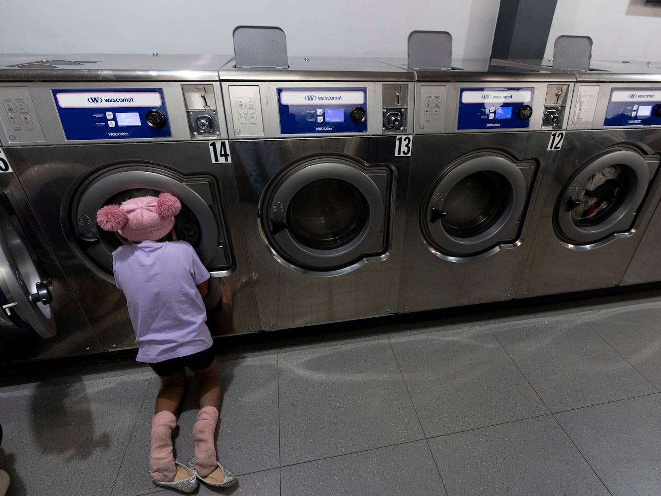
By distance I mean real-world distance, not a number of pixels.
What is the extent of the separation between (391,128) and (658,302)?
72.5 inches

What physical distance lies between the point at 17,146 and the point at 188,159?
17.7 inches

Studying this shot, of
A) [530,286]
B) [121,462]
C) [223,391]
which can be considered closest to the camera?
[121,462]

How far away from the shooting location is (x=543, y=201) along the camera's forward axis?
1.49 meters

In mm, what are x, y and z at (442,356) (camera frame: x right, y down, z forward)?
(500, 480, 1564)

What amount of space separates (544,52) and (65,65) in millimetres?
2159

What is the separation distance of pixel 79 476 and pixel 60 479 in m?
0.05

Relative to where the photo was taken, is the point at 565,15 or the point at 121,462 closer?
the point at 121,462

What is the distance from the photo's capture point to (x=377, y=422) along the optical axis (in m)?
1.29

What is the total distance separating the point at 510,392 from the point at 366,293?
69 cm

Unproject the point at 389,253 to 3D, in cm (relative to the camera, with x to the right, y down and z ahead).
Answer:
(25, 2, 150)

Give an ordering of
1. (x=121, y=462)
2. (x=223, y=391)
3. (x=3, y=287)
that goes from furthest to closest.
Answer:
(x=223, y=391) > (x=121, y=462) > (x=3, y=287)

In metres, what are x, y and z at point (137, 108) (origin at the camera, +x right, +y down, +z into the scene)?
(-0.55, -0.40, 1.09)

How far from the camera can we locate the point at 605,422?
49.0 inches

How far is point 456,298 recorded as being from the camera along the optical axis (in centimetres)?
168

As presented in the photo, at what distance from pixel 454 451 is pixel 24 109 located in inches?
64.9

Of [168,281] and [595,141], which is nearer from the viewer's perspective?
[168,281]

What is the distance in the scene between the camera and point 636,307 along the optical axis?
1.83 metres

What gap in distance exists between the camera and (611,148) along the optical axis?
143cm

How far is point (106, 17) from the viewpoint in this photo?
1.62 metres

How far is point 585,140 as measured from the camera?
4.53 ft

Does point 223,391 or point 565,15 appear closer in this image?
point 223,391

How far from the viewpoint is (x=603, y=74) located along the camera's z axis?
1.30 m
